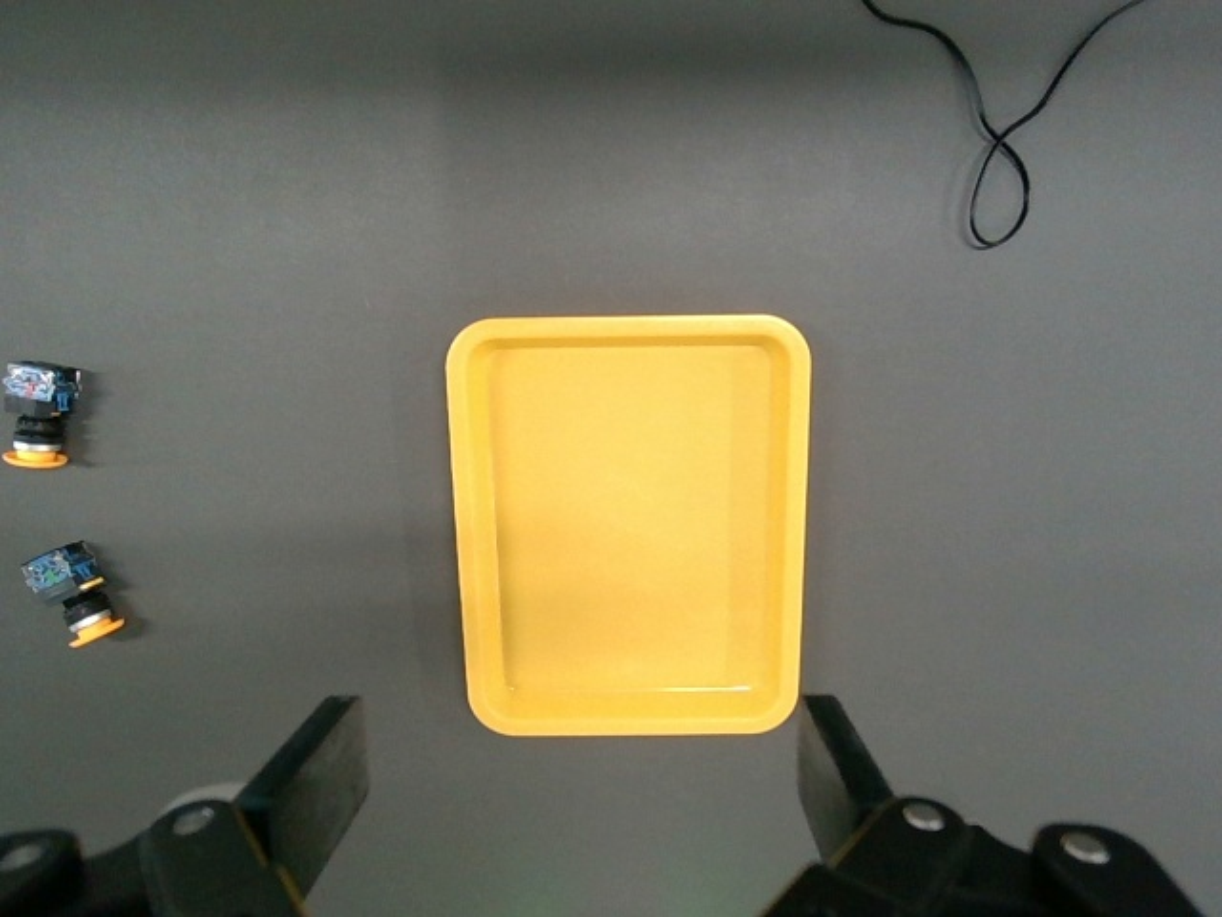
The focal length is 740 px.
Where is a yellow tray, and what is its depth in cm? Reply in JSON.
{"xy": [631, 449], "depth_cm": 57.5}
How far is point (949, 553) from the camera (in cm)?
59.1
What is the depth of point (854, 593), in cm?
59.9
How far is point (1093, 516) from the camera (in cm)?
58.3
